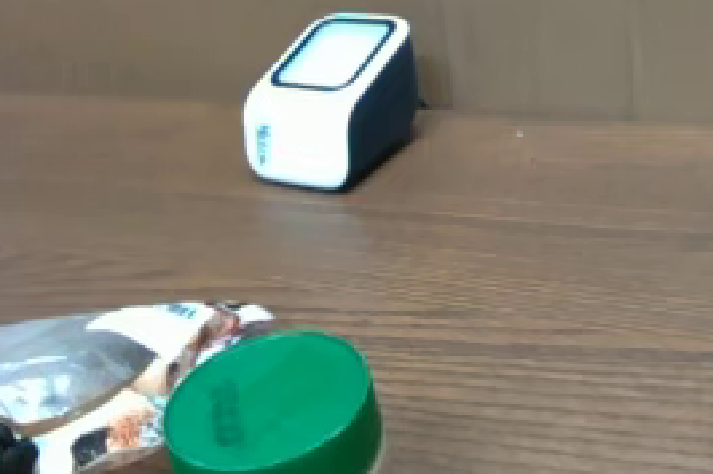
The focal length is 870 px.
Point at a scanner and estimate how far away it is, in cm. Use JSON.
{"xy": [331, 100], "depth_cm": 58.0}
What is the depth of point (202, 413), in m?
0.271
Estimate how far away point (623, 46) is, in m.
0.634
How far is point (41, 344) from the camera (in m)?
0.358
